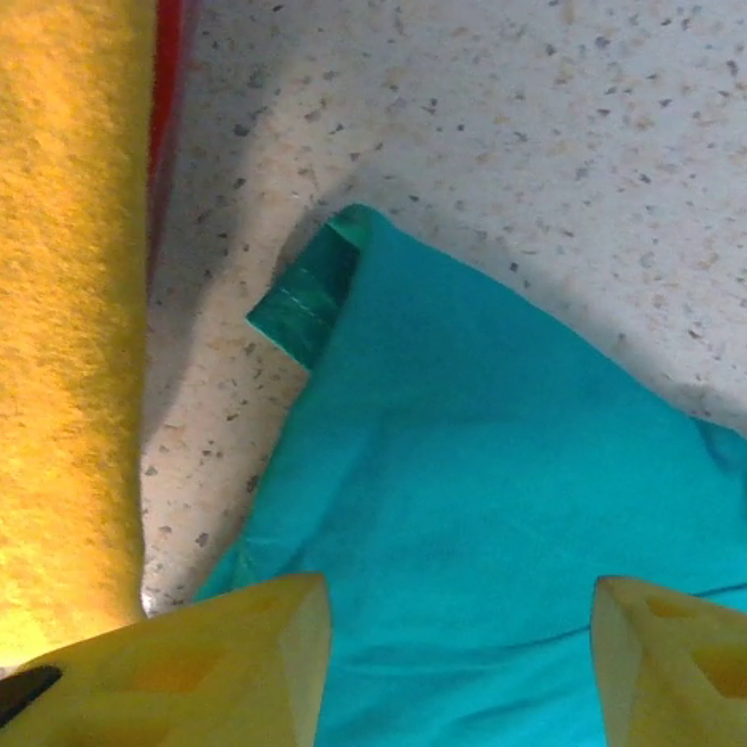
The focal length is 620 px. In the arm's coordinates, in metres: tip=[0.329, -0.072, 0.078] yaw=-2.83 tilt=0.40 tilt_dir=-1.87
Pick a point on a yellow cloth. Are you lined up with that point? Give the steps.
Yellow cloth: at (45, 78)
Going straight down, the gripper lands at: (415, 513)
Offset right in the picture ≈ -0.048 m
Offset up in the picture ≈ 0.071 m
Picture right, in the arm's axes = (cos(yaw), sin(yaw)) = (cos(-2.83), sin(-2.83)) = (-0.952, -0.307)
Picture up, in the arm's axes = (-sin(yaw), cos(yaw)) = (0.307, -0.952)
Move = offset right × picture right + offset up × picture up = -0.048 × (-0.952, -0.307) + 0.071 × (0.307, -0.952) = (0.067, -0.053) m
Target = tip + move = (0.329, -0.072) + (0.067, -0.053) = (0.396, -0.125) m
Distance to move = √(0.067² + (-0.053)²) = 0.085 m
Lined up (within 0.02 m)? 0.085 ≥ 0.02, so no
